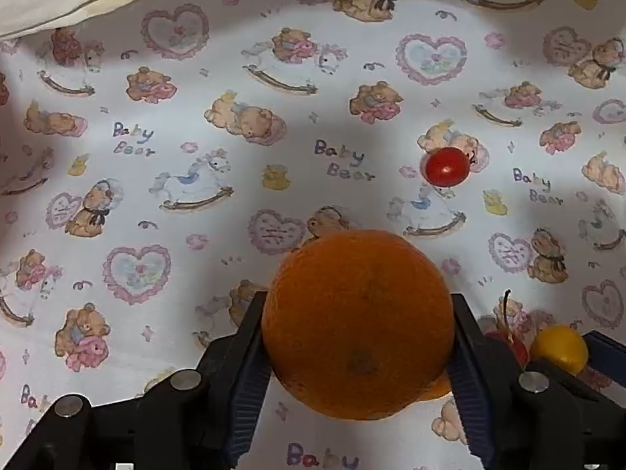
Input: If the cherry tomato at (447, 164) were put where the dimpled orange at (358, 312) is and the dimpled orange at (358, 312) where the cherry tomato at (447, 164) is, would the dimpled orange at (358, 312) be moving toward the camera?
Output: no
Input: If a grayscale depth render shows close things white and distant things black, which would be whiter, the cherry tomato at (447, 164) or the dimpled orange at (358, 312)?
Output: the dimpled orange
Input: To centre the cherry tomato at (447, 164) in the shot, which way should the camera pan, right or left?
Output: right
